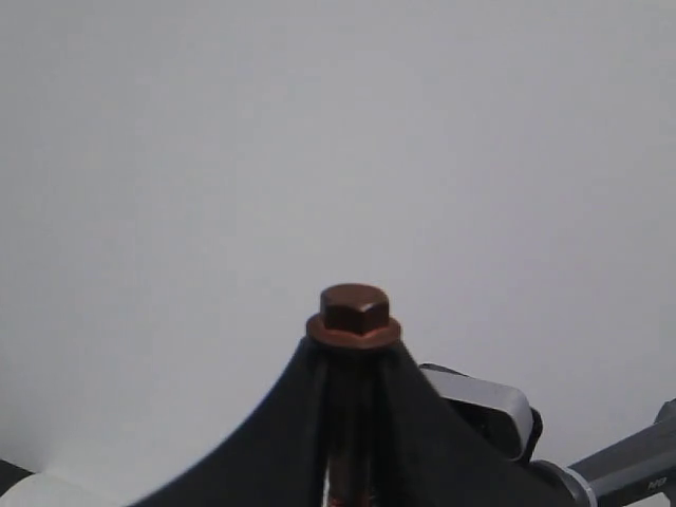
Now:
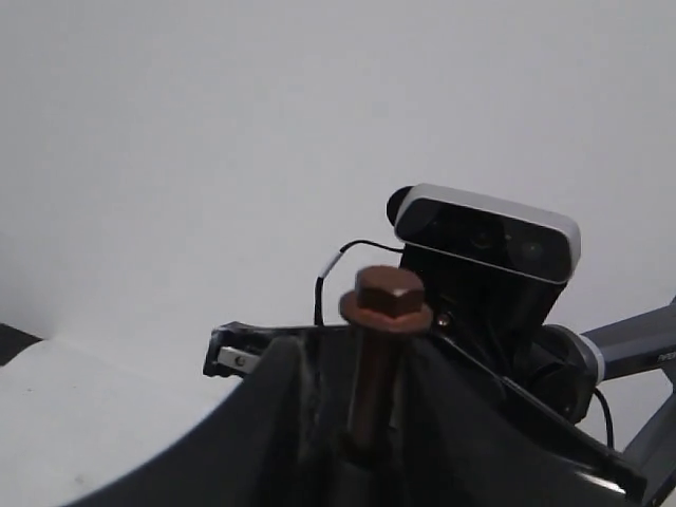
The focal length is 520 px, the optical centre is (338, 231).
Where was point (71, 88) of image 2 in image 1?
[76, 224]
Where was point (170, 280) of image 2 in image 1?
[164, 405]
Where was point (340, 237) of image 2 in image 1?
hidden
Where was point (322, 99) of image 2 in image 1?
[308, 225]
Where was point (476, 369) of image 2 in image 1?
moved
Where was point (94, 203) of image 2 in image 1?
[92, 330]
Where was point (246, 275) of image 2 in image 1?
[239, 397]
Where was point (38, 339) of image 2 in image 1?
[29, 473]
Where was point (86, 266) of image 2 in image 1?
[80, 394]
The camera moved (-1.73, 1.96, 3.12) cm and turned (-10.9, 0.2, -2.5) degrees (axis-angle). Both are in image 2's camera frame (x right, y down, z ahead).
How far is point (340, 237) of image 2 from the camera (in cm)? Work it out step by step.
Same point in image 1: hidden, so can't triangulate
Depth by eye ≈ 63.3 cm
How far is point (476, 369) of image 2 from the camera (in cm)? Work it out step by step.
Same point in image 1: it moved, so can't triangulate
Depth by eye ≈ 16.7 cm
